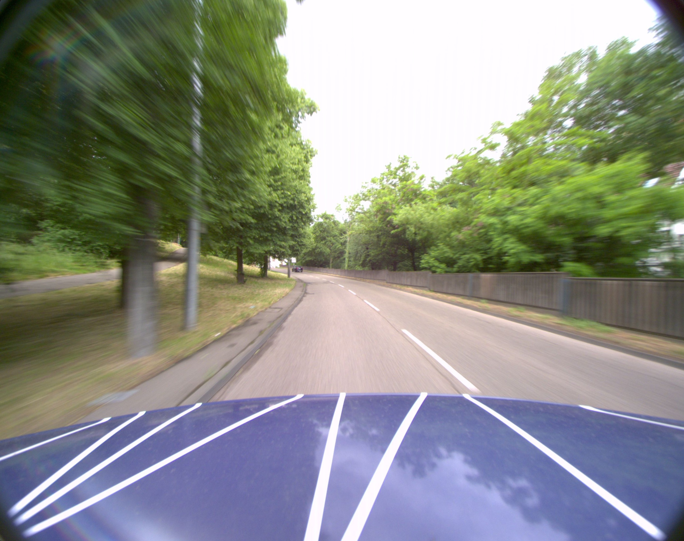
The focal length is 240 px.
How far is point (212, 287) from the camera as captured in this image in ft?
48.2

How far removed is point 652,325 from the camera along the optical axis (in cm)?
421

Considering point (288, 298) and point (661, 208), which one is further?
point (288, 298)

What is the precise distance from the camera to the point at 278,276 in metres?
31.8

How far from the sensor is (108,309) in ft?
25.1

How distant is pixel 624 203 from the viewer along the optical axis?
6.21 metres

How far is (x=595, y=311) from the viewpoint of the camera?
16.8 ft

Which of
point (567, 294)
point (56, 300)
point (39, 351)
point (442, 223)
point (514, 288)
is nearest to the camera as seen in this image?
point (39, 351)

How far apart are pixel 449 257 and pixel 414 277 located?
2.46 metres

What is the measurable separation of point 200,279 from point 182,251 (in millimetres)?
14287

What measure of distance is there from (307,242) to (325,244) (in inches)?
1444

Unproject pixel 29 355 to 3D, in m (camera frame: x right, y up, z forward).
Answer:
(-5.33, -1.40, 4.09)

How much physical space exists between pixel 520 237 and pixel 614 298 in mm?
4434

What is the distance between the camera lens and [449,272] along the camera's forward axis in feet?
51.5

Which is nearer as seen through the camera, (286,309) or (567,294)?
(567,294)

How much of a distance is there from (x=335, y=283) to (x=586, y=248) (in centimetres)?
2098

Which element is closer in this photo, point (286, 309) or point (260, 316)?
point (260, 316)

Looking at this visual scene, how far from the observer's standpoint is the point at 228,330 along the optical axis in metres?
6.20

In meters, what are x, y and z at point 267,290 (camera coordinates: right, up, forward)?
(-5.02, -1.15, 15.93)

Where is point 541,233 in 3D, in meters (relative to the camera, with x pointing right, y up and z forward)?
(6.73, 1.33, 8.15)

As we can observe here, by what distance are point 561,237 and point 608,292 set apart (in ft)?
12.2

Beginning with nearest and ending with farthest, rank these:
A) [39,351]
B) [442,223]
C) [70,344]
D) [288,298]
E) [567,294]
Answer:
[39,351], [70,344], [567,294], [288,298], [442,223]

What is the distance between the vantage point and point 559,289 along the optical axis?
596cm
